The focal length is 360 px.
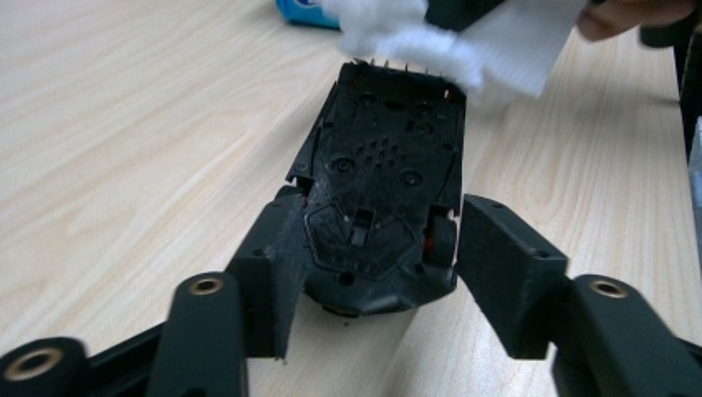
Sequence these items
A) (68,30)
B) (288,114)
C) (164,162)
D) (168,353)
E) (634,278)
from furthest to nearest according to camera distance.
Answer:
(68,30)
(288,114)
(164,162)
(634,278)
(168,353)

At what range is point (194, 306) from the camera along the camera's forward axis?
0.192 ft

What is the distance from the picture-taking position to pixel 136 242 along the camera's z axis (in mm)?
155

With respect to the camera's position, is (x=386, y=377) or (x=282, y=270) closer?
(x=282, y=270)

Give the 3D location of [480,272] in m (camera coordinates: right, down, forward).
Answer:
(0.031, 0.018, 0.086)

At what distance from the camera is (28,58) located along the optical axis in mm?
244

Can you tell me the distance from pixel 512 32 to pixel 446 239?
113 millimetres

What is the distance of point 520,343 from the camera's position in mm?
72

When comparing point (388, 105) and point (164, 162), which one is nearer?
point (388, 105)

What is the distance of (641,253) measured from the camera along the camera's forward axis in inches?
6.39

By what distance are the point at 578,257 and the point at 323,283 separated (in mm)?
125

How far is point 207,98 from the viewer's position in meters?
0.224

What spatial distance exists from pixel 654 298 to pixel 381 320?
0.377 feet

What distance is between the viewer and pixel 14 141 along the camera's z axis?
0.627 feet

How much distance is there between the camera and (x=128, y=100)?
0.219 meters

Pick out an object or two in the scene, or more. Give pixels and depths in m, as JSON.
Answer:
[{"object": "black toy car", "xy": [384, 174], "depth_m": 0.126}]

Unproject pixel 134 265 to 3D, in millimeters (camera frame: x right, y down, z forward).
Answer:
(-89, 28, 147)

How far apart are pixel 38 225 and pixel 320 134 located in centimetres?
13.2
